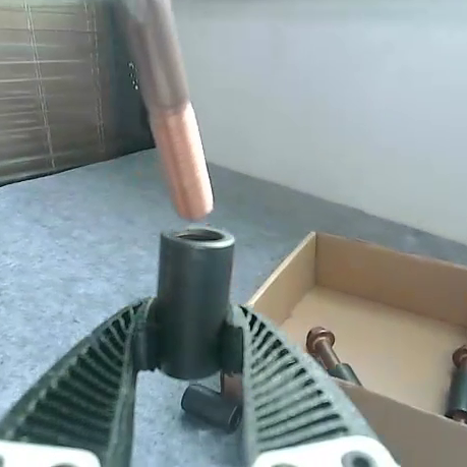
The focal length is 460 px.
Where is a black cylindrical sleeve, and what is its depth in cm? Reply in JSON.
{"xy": [196, 285], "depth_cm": 10.4}
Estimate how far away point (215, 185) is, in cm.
63.1
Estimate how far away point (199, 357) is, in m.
0.109
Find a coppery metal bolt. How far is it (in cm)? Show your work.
Pixel: (170, 112)
Endpoints: (145, 102), (188, 93)
Apparent size = sqrt((188 - 145)^2 + (102 - 93)^2) = 44 px
Actual size ≈ 1.0 cm
Distance from the camera = focal length * actual size / apparent size = 460 * 1.0 / 44 = 10.5 cm
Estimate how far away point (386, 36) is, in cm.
46.3
